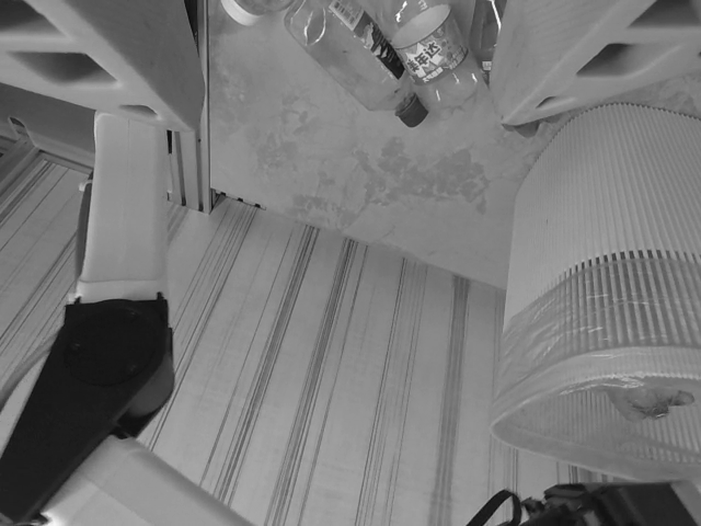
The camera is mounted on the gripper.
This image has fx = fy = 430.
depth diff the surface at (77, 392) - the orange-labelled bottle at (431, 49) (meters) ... -0.119
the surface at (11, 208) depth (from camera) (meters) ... 0.651
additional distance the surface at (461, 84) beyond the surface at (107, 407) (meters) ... 0.164
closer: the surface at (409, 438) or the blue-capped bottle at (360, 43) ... blue-capped bottle at (360, 43)
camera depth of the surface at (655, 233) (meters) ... 0.320
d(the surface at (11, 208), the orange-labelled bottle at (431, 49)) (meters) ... 0.667
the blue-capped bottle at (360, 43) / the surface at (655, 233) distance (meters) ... 0.292
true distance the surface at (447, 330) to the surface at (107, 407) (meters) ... 0.593
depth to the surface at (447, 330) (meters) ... 0.754
